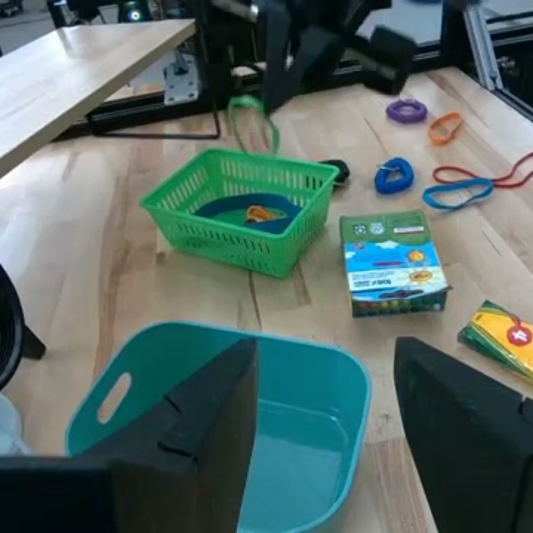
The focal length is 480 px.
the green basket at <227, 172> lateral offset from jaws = 72 millimeters to the left
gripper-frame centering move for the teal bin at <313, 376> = 6 millimeters to the right, 103 millimeters down
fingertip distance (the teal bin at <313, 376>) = 184 millimeters
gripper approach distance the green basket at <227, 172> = 403 millimeters
